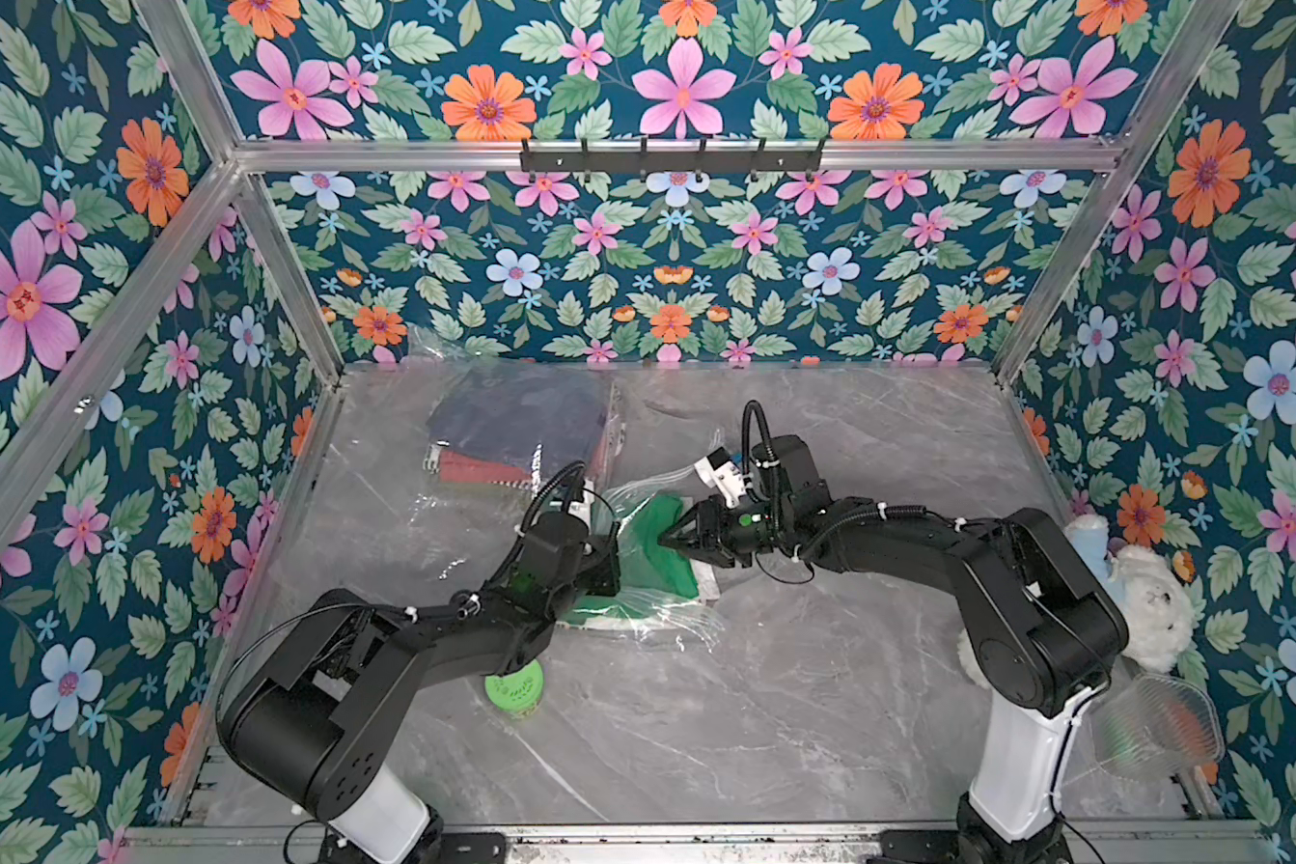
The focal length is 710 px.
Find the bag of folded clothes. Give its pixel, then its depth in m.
(490, 423), 1.019 m
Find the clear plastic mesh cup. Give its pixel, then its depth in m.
(1153, 723), 0.875 m
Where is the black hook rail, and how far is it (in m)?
(584, 160), 0.940 m
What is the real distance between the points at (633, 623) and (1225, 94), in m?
0.94
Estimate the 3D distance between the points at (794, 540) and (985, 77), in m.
0.64
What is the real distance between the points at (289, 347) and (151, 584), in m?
0.44
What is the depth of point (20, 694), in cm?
66.0
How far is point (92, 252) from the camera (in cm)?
74.0
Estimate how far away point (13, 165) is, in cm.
64.6
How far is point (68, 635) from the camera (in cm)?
71.2
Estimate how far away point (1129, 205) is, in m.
0.97
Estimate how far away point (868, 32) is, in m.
0.84
